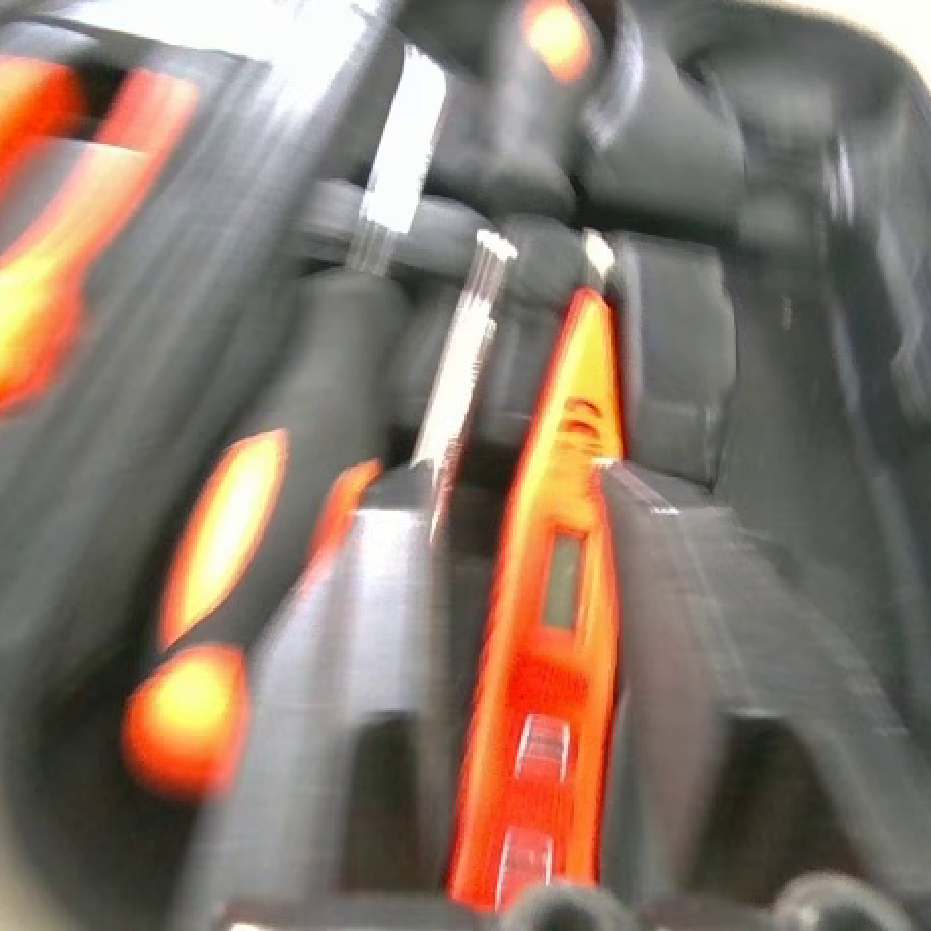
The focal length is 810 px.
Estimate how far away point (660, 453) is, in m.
0.127
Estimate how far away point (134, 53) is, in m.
0.178
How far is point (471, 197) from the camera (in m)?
0.160
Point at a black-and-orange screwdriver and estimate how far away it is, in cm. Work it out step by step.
Location: (315, 443)
Endpoints: (259, 407), (378, 462)
Apparent span = √((378 − 259)² + (462 − 407)²) = 131 px
Physical span ≈ 2.0 cm
Distance = focal length × physical span ÷ apparent span = 810 × 2.0 ÷ 131 = 12.4 cm
